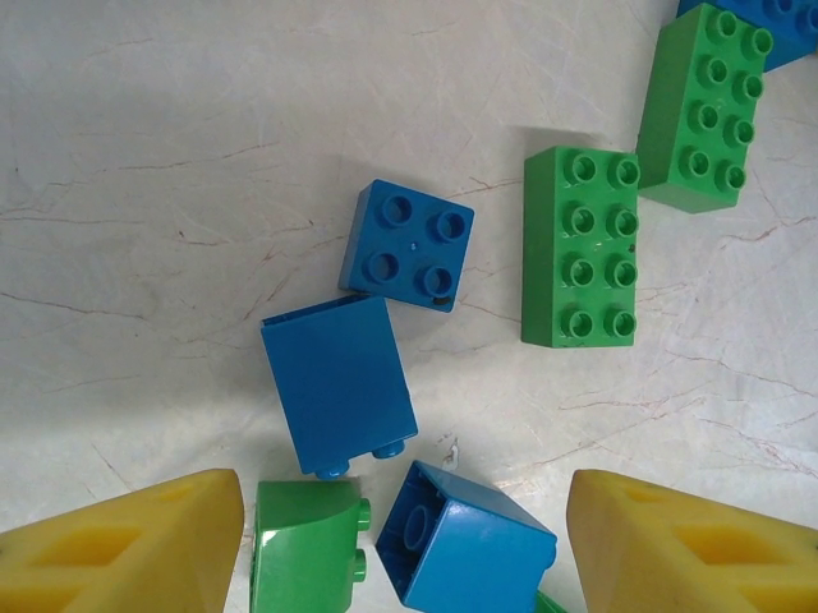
answer left or right: which way must the green lego located at (706, 88) move to be horizontally centred in the image?
Answer: Left
Moving the blue lego located at (334, 356) horizontally to reach the green lego located at (706, 88): right or left?
Answer: Right
Which horizontal direction does the green lego located at (706, 88) take toward the blue brick located at (404, 256) in this image, right or left?
Answer: Left
Up or down: where is the green lego located at (706, 88) in the image relative to the blue brick located at (404, 256)?
Answer: Up
Ignoring left and right, is the blue brick located at (404, 256) up or down from the blue lego located at (334, 356) in the picture?
Answer: Up
